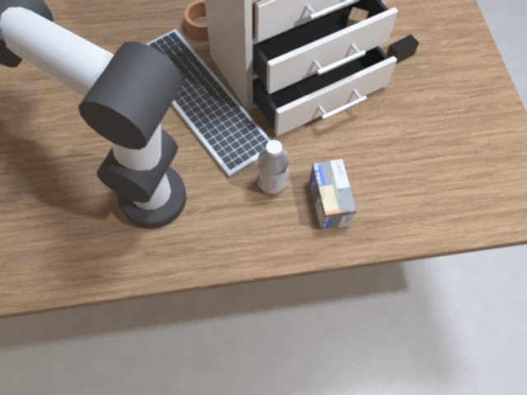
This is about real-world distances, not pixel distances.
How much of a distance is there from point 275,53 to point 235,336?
3.578 ft

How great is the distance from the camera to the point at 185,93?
4.015 feet

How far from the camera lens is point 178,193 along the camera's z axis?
3.564 ft

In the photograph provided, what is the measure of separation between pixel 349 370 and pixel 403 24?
1.157 metres

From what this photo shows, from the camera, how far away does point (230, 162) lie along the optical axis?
1.142 m

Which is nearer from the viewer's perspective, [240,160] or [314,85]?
[240,160]

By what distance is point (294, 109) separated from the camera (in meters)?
1.112

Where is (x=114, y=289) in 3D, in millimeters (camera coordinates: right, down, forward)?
(-299, 184, 1030)

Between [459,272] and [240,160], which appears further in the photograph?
[459,272]

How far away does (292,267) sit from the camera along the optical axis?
105.5 cm

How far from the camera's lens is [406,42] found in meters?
1.266

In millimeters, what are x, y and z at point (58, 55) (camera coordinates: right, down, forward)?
(-325, -225, 814)

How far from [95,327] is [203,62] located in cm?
109.6

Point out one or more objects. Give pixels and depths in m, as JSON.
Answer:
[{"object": "keyboard", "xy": [212, 109], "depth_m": 1.205}, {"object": "box", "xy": [332, 194], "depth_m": 1.042}]

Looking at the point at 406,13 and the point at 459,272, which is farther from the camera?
the point at 459,272

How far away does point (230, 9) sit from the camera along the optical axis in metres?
1.010

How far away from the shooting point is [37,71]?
4.161 feet

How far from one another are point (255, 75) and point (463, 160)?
0.509 metres
